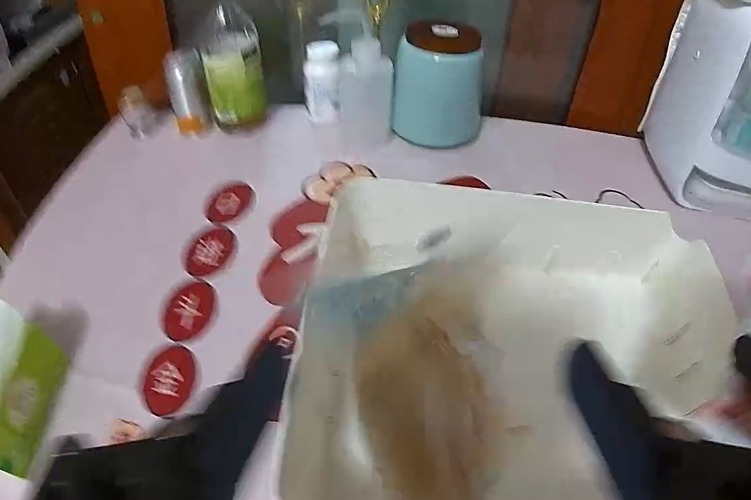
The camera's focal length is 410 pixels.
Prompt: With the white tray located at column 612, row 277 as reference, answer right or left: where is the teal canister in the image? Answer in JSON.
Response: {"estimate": "left"}

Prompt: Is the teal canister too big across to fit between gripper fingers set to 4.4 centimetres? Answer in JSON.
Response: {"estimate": true}

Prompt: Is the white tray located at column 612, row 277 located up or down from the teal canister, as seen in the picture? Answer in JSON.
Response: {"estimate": "down"}

